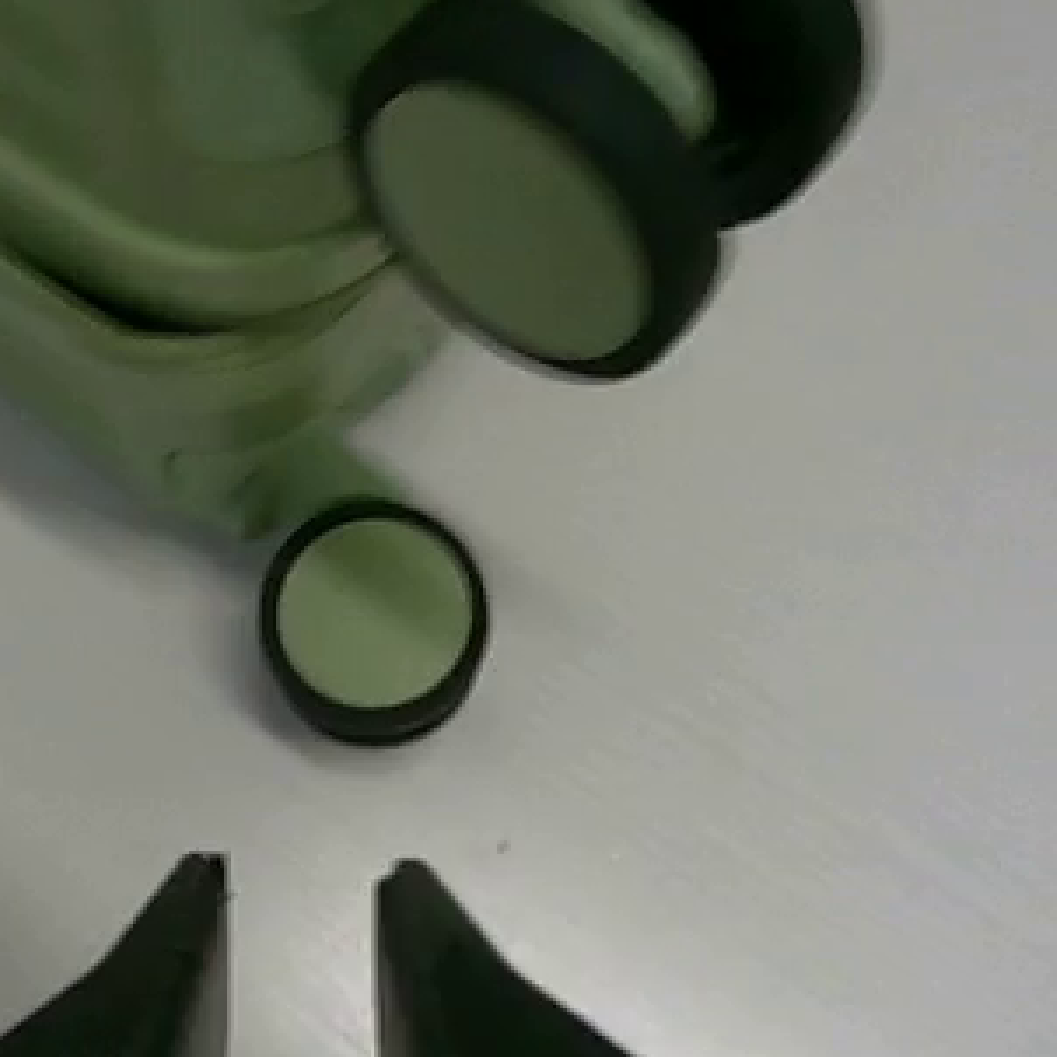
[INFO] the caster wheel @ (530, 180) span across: 5 centimeters.
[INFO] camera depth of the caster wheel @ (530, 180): 17 centimeters.
